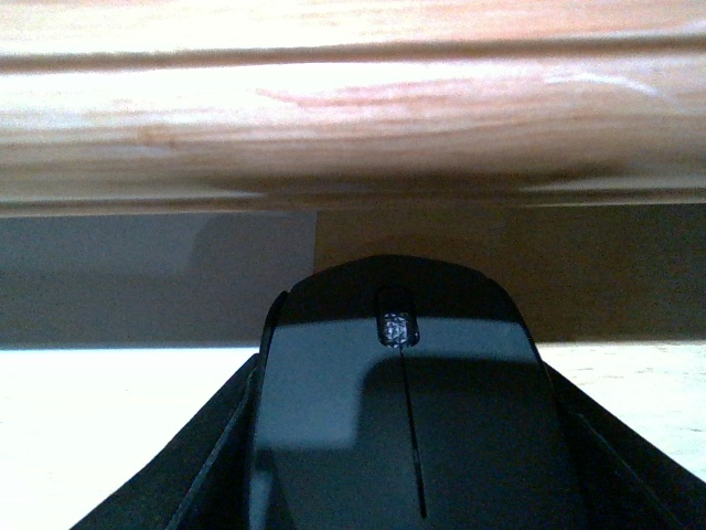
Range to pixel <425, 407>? Approximately 0.077 metres.
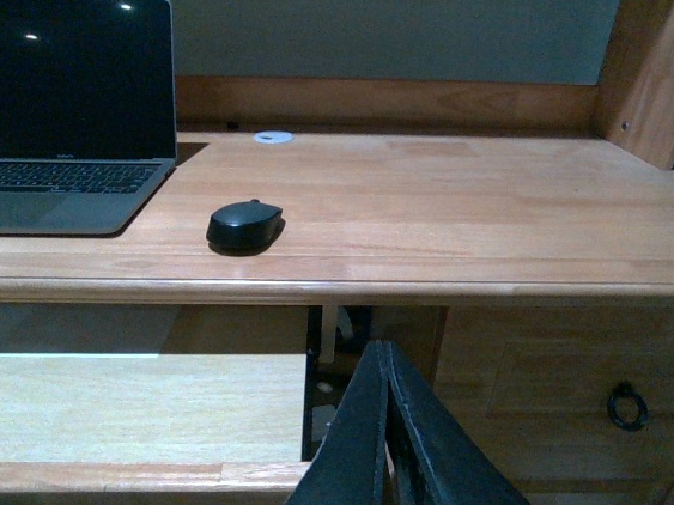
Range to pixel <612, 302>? Approximately 0.409 metres.
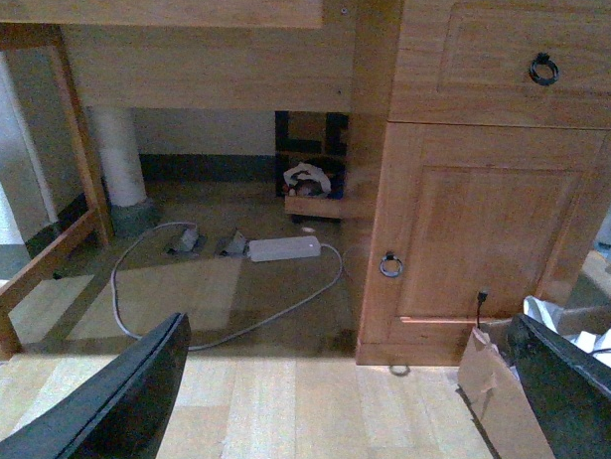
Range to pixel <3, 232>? Approximately 0.995 metres.
